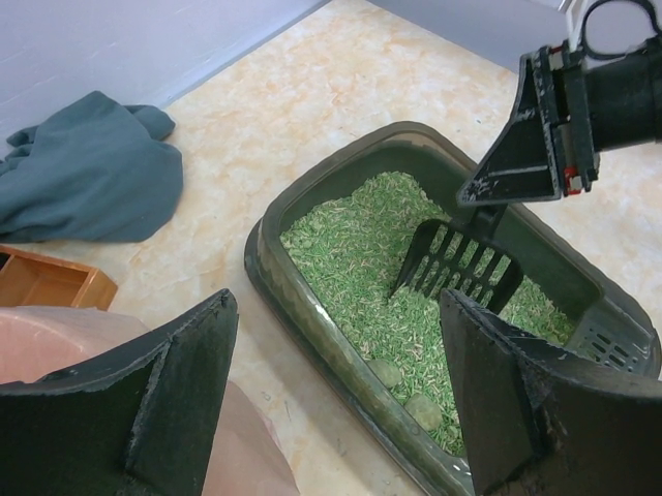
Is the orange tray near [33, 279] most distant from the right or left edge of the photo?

right

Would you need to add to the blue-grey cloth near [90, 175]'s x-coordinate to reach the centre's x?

yes

